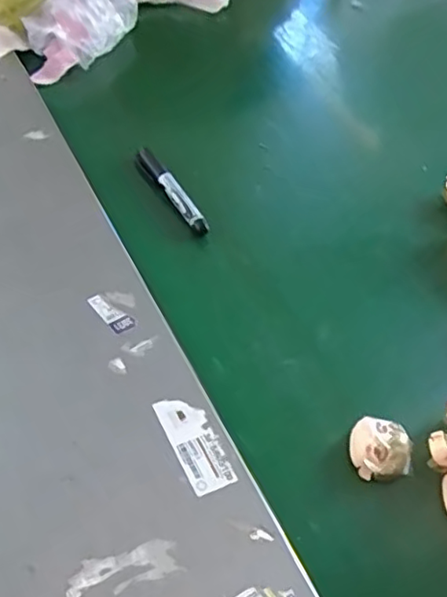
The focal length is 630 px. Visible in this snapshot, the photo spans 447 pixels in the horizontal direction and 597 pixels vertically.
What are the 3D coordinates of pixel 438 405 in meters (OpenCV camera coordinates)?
(0.177, 0.088, 0.507)

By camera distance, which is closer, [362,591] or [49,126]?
[362,591]

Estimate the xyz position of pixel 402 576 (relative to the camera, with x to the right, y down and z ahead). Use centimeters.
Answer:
(12.8, 19.9, 43.4)

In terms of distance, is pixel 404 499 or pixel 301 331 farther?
pixel 301 331

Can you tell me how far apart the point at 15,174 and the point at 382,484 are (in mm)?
473

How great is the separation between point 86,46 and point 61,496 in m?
0.570

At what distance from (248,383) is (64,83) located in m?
0.478

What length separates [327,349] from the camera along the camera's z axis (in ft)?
1.784

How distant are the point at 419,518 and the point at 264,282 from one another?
251 mm

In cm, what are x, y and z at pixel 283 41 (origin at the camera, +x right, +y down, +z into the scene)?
(13.3, -55.8, 141.5)

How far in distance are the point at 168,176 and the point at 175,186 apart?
0.015 m

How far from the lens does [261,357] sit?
0.526m

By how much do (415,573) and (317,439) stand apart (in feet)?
0.386

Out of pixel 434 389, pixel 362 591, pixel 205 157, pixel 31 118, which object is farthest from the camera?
pixel 205 157

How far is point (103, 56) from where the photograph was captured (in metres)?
0.815

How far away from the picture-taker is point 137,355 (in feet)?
1.598

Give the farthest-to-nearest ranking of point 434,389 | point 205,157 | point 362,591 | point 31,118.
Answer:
point 205,157, point 31,118, point 434,389, point 362,591

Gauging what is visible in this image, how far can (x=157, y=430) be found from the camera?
44.3 cm

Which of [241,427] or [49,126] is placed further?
[49,126]

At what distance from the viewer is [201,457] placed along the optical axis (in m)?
0.431

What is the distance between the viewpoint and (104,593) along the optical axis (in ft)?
1.191

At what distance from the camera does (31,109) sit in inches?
26.40

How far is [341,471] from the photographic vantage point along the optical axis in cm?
46.3
